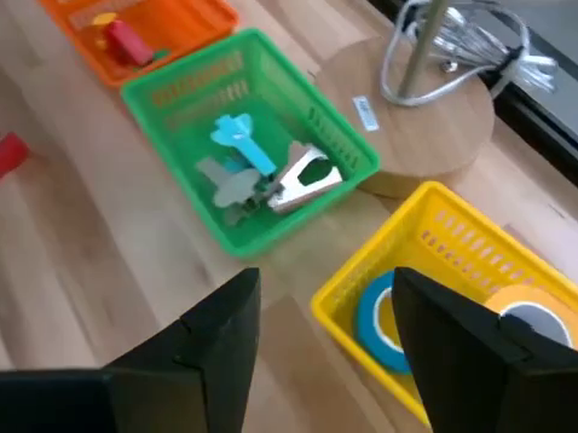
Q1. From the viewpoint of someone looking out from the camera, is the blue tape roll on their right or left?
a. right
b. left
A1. a

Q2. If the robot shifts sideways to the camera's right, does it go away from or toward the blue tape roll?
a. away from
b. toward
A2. b

